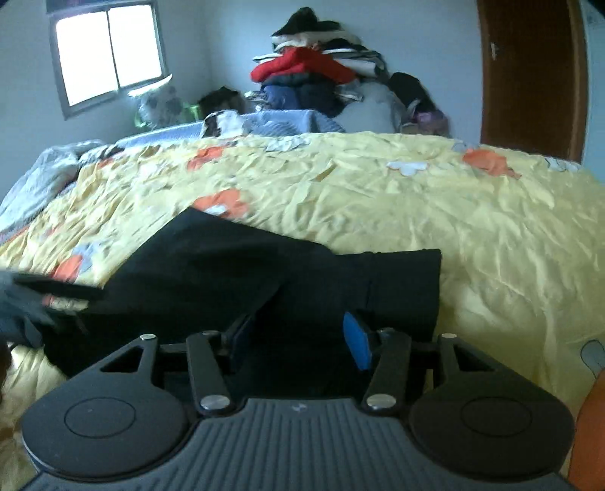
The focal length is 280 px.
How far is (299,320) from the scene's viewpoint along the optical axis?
0.144 m

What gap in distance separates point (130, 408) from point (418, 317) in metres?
0.117

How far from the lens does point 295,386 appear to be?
0.416 feet

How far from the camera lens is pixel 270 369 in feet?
0.441

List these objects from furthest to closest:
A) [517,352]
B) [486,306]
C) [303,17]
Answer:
[303,17] > [486,306] > [517,352]

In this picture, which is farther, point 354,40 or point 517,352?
point 354,40

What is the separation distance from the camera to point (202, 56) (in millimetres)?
2327

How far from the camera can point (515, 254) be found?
0.196 m

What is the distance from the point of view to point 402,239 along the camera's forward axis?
242 millimetres

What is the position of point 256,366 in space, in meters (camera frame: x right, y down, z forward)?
(-0.022, 0.058, 0.136)

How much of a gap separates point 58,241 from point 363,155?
554 mm

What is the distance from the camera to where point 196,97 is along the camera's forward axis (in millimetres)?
2395

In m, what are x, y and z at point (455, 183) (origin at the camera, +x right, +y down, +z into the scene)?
(0.195, -0.089, 0.313)

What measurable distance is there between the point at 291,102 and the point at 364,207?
1.514 meters

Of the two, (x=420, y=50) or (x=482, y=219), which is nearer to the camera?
(x=482, y=219)

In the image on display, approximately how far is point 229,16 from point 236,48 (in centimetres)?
38.2

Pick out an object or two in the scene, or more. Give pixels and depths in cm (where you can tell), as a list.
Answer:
- yellow flowered bedspread [473, 227]: 23.8 cm
- window [110, 49]
- brown door [529, 76]

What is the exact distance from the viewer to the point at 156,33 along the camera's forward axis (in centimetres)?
179.4
